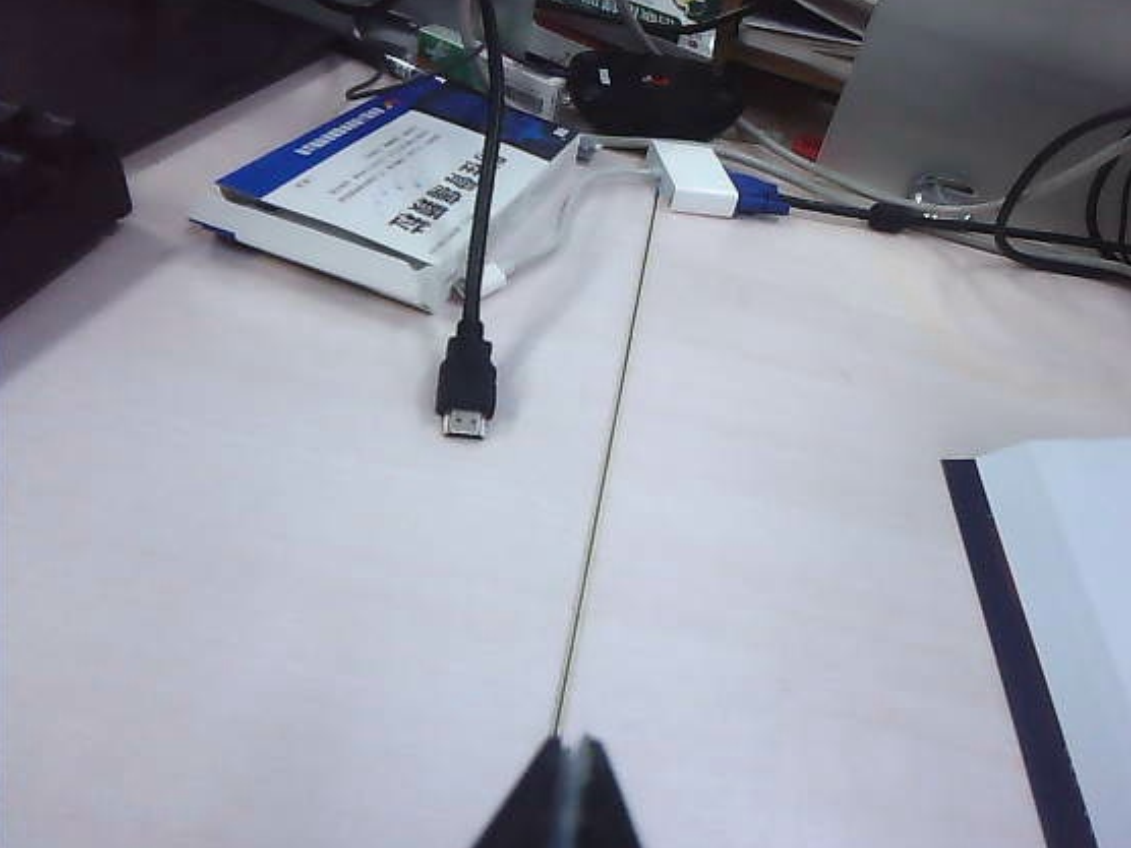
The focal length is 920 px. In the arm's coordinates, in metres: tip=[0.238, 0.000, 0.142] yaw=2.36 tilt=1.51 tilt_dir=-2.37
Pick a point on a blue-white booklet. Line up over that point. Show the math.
Blue-white booklet: at (391, 186)
Spot straight below the gripper: below the image
Offset right in the image ≈ -0.094 m
Offset up in the image ≈ 0.326 m
Image right, in the arm's axes = (cos(yaw), sin(yaw)) = (cos(2.36), sin(2.36)) = (-0.710, 0.704)
Image up, in the arm's axes = (-sin(yaw), cos(yaw)) = (-0.704, -0.710)
Move = offset right × image right + offset up × image up = -0.094 × (-0.710, 0.704) + 0.326 × (-0.704, -0.710) = (-0.163, -0.298) m
New position = tip + move = (0.238, 0.000) + (-0.163, -0.298) = (0.075, -0.298) m
Length of the move = √((-0.163)² + (-0.298)²) = 0.340 m
Lined up before moving (within 0.02 m)? 0.340 ≥ 0.02, so no
